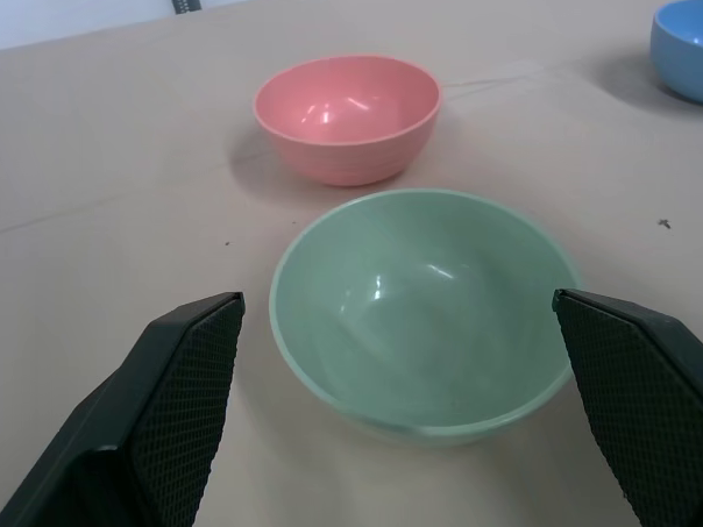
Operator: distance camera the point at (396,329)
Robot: 24.1 centimetres
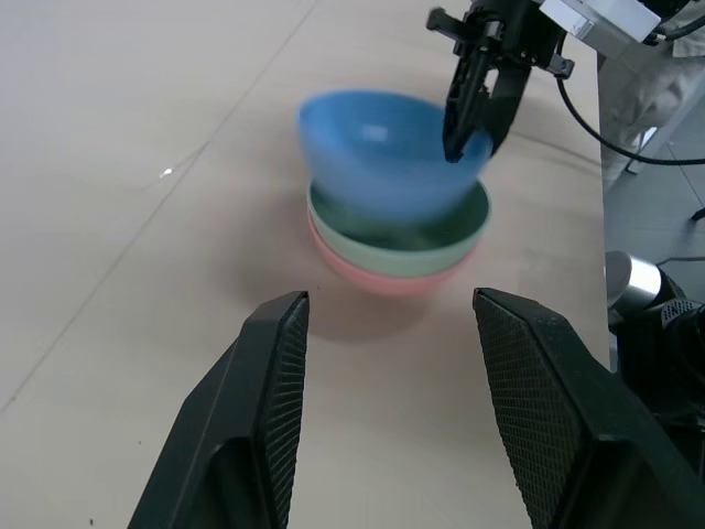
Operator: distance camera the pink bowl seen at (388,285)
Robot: 28.5 centimetres
